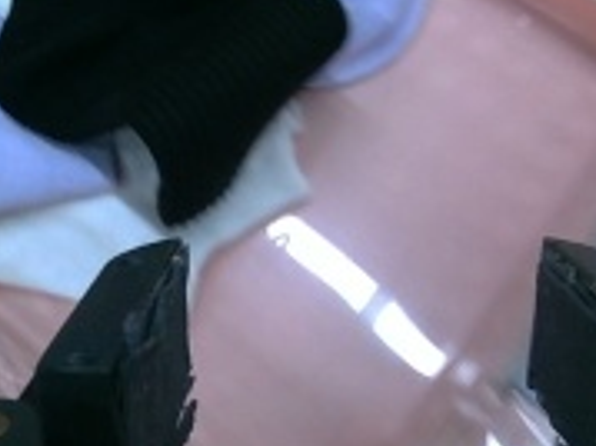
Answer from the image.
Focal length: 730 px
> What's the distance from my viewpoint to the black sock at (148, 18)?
roughly 23.3 centimetres
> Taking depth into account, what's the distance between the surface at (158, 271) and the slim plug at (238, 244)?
There isn't a slim plug in this view.
